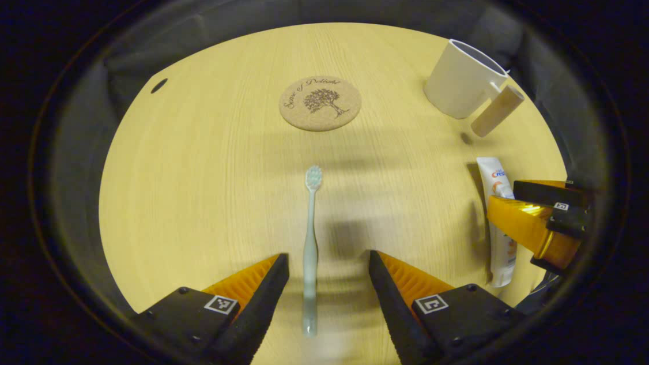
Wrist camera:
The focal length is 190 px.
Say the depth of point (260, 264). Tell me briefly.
Its depth is about 129 mm.
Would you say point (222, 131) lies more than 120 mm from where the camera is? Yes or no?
Yes
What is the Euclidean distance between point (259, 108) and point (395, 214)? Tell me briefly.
Approximately 217 mm.
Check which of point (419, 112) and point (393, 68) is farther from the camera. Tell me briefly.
Point (393, 68) is farther.
